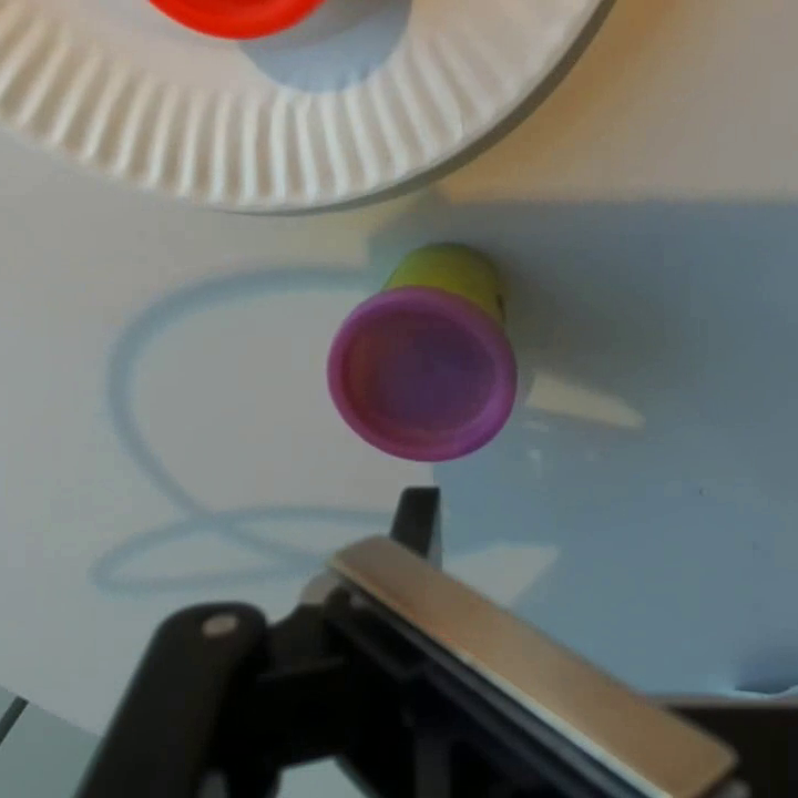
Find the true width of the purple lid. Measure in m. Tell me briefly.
Roughly 0.050 m.
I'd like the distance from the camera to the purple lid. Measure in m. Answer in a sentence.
That's 0.221 m.
